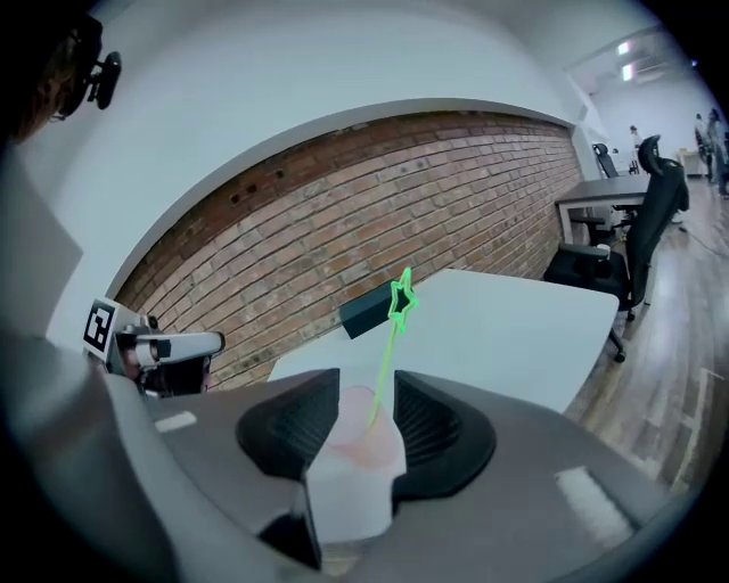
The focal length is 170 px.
Pixel <353, 326> — depth, in centimetres? -> 52.4
What distance separates pixel <353, 326> from pixel <247, 200>, in centimetres? -> 60.2
How far into the scene is pixel <247, 200>, counting from the camera, in centimetres? -> 52.5
Check whether the distance from the camera to pixel <453, 216> is below 30 centimeters. Yes or no? -> No.
